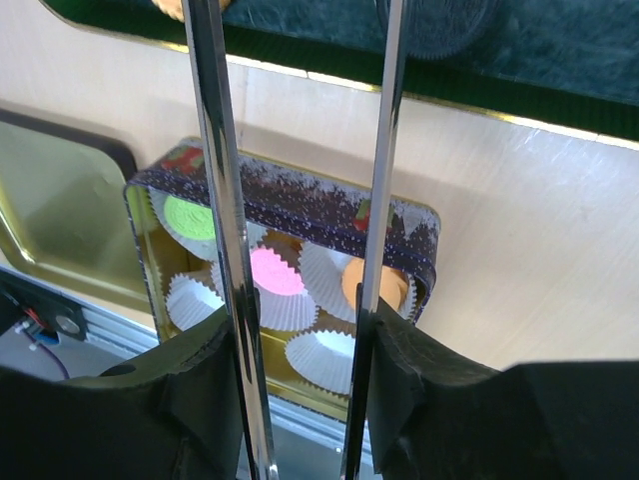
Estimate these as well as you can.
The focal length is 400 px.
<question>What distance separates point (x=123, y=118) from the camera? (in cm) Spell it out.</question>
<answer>Twenty-five centimetres</answer>
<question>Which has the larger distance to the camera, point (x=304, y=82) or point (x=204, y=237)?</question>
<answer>Point (x=204, y=237)</answer>
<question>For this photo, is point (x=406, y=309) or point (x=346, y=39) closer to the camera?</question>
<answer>Point (x=346, y=39)</answer>
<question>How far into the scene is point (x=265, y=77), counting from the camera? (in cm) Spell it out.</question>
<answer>Twenty centimetres</answer>
